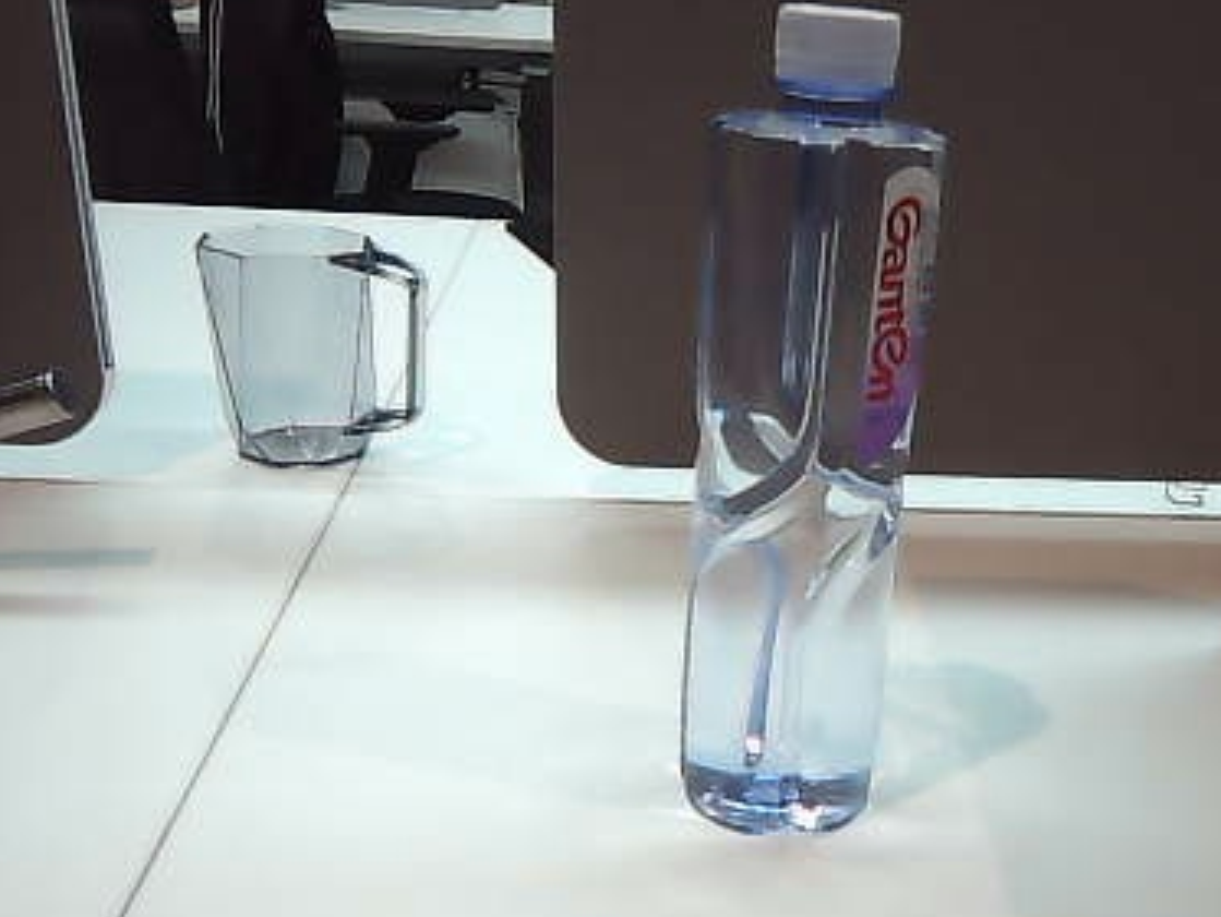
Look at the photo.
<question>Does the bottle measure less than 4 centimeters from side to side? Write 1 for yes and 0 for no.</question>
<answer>0</answer>
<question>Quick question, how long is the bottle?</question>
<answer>23.5 centimeters</answer>
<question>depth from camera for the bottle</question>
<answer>40.5 centimeters</answer>
